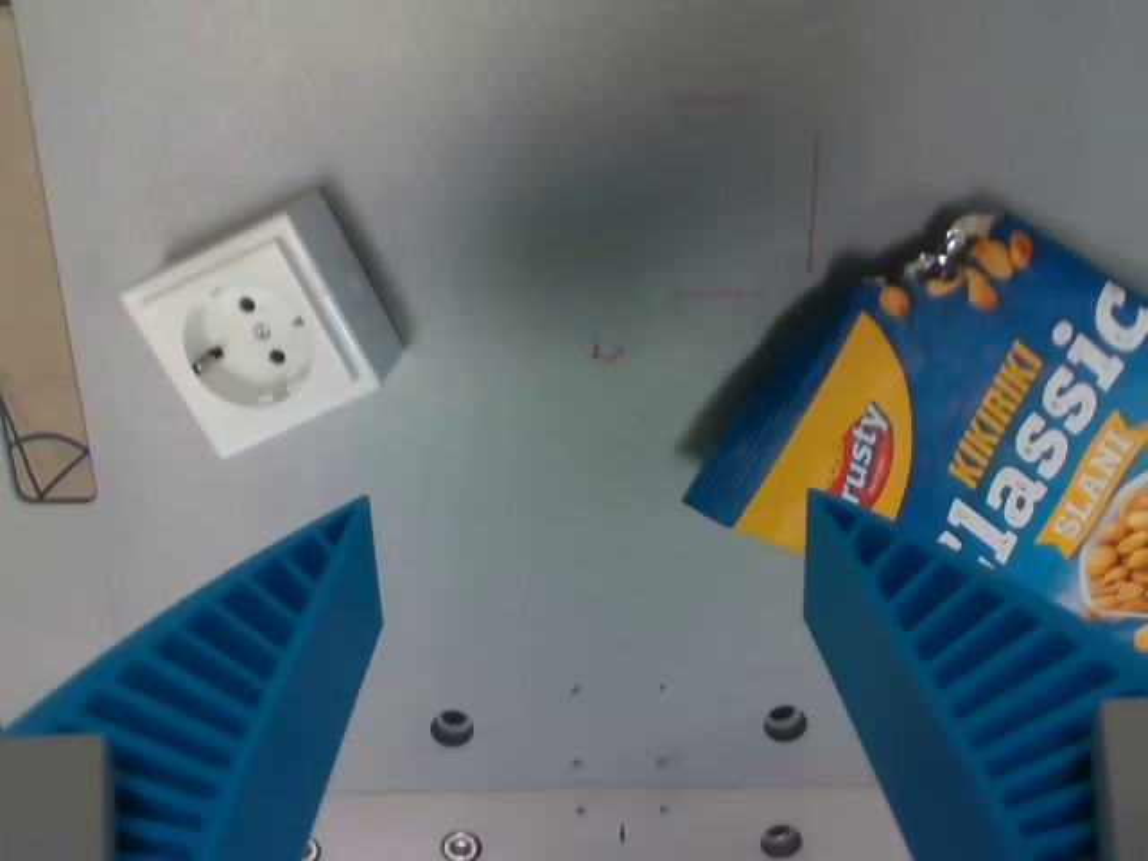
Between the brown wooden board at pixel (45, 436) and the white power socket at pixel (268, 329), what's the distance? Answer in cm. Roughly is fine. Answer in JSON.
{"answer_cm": 11}
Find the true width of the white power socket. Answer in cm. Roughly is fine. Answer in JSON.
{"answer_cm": 7}
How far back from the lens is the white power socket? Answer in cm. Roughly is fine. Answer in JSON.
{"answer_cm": 36}
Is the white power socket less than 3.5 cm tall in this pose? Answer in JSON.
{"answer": false}
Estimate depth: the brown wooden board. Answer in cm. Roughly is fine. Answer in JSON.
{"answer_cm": 41}
